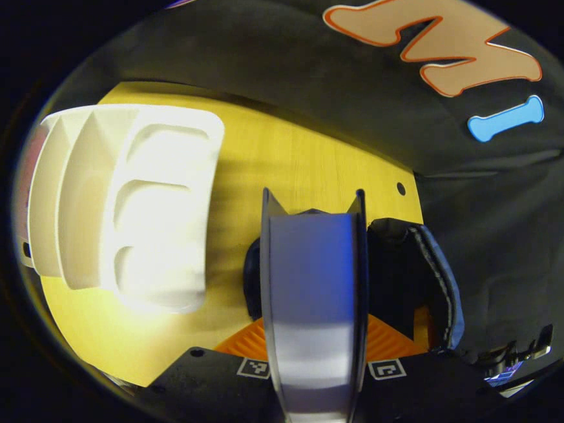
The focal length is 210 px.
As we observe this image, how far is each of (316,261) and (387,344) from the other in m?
0.072

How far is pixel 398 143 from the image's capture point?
1.563ft

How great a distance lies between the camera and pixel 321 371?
64 millimetres

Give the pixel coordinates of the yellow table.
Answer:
(288, 158)

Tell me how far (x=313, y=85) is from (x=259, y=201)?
0.273 meters

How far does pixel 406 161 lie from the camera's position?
1.911 feet

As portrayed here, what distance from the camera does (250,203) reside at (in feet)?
1.273

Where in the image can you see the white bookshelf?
(126, 205)

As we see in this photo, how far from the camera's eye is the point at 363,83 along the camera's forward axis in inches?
11.07

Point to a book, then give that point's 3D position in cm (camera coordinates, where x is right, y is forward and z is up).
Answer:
[313,288], at (1.1, 7.3, -3.3)

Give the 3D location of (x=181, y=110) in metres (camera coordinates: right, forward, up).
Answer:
(-0.118, 0.188, 0.127)

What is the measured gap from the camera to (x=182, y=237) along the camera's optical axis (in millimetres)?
199

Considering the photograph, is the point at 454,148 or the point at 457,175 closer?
the point at 454,148

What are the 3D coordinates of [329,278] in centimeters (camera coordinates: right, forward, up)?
(1.7, 7.3, -2.9)

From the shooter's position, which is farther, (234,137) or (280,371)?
(234,137)

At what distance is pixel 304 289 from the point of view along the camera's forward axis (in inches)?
2.89

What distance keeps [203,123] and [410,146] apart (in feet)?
1.772

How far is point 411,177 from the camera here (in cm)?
69.8

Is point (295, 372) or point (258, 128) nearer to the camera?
point (295, 372)

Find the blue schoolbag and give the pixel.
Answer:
[423,276]

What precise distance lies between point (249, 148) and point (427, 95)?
0.379 metres
